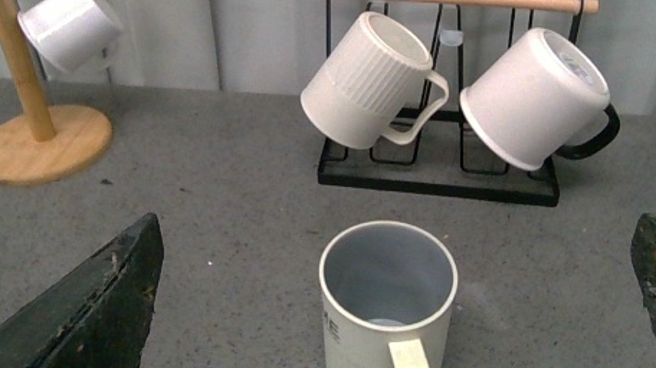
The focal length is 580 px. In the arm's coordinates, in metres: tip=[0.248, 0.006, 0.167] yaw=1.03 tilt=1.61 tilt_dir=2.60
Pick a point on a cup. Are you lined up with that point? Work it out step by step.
Cup: pixel (387, 273)
Spot straight below the gripper: below the image
Error right in the image ≈ 0.019 m
Error up in the image ≈ 0.212 m
Image right, in the arm's axes = (cos(yaw), sin(yaw)) = (cos(1.03), sin(1.03)) = (0.515, 0.857)
Image up, in the arm's axes = (-sin(yaw), cos(yaw)) = (-0.857, 0.515)
Move = error right × image right + error up × image up = 0.019 × (0.515, 0.857) + 0.212 × (-0.857, 0.515) = (-0.172, 0.125) m
Goal = tip + move = (0.248, 0.006) + (-0.172, 0.125) = (0.076, 0.131) m
Distance to move = √((-0.172)² + 0.125²) = 0.213 m
Lined up (within 0.02 m)? 0.213 ≥ 0.02, so no
